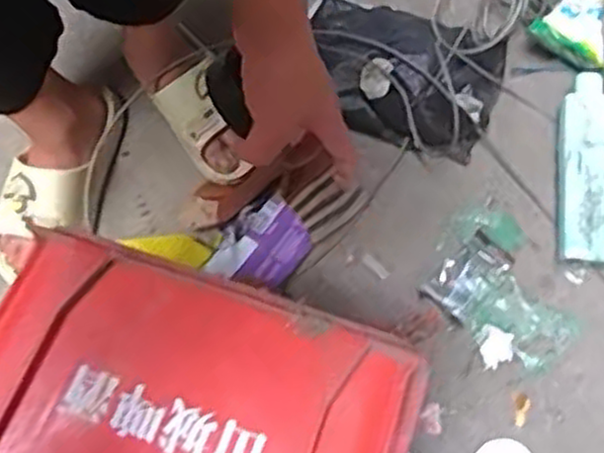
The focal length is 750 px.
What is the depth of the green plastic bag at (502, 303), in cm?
78.9
